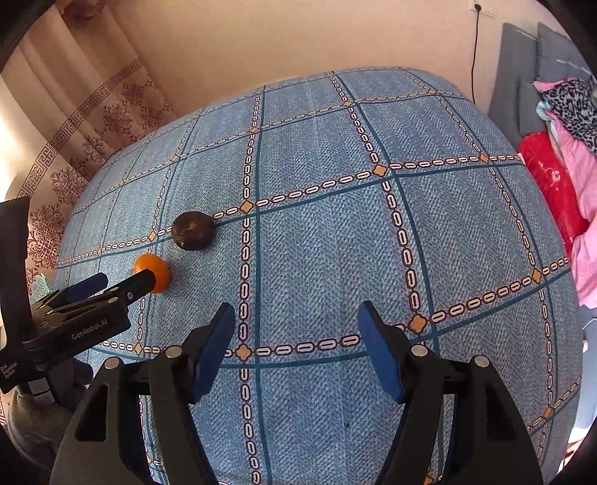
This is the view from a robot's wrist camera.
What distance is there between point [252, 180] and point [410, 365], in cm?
20.9 cm
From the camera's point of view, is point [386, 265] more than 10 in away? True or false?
False
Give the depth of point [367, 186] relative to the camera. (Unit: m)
0.186 m
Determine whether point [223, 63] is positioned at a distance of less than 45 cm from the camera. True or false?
False
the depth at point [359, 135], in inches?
8.4 in
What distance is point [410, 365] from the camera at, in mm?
68 mm
